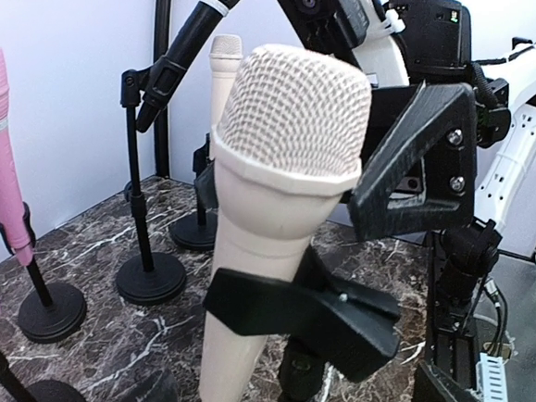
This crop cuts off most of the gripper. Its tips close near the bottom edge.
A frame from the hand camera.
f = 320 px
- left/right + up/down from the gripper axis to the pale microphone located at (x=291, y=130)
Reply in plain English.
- To center the pale microphone located at (x=291, y=130) on the tool axis, the gripper moves 0.2 cm to the left and 7.6 cm up.
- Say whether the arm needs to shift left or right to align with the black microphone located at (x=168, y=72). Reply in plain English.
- To grasp the black microphone located at (x=168, y=72), the jaws have to slide left.
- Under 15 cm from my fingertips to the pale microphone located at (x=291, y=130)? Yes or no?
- yes
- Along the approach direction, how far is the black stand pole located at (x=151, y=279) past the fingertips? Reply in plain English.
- Along the gripper's pointing direction, the black stand pole located at (x=151, y=279) lies ahead of the fingertips by 29.4 cm.
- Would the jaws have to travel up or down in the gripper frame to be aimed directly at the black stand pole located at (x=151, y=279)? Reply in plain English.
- To aim directly at the black stand pole located at (x=151, y=279), the end effector must shift, in its own frame, down.
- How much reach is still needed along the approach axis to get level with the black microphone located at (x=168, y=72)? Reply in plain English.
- To be level with the black microphone located at (x=168, y=72), the gripper must still advance 28.1 cm.
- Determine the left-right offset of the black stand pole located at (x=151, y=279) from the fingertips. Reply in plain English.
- Seen from the wrist camera, the black stand pole located at (x=151, y=279) is offset from the fingertips by 20.5 cm to the left.
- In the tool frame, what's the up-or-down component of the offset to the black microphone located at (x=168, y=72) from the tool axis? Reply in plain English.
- Viewed through the wrist-mounted camera, the black microphone located at (x=168, y=72) is displaced vertically from the gripper's boresight by 11.0 cm up.
